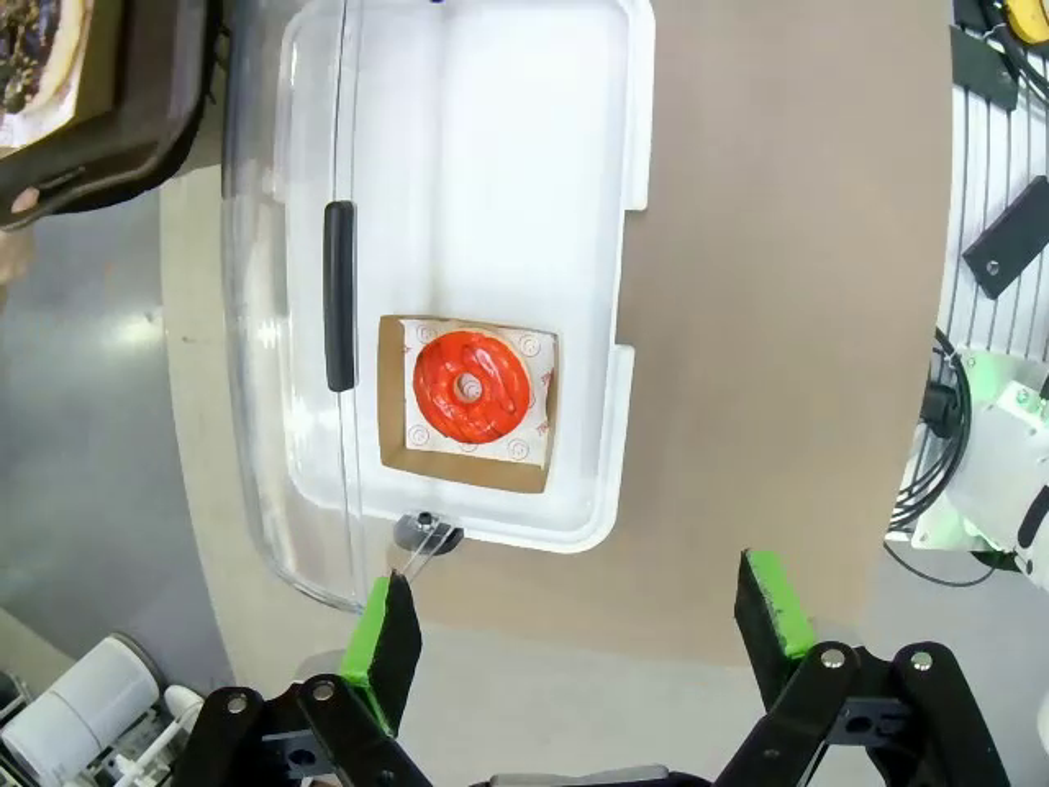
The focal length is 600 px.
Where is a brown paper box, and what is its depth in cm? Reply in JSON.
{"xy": [494, 474], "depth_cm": 48.3}
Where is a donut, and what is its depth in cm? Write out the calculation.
Position in the image: (471, 384)
Edge pixels: (413, 386), (530, 386)
Span in the image = 530 − 413 = 117 px
Actual span ≈ 9.2 cm
Distance = focal length × actual span / span in the image = 600 × 9.2 / 117 = 47.2 cm
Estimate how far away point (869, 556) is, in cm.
45.8
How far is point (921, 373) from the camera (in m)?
0.403
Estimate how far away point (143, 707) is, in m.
2.083
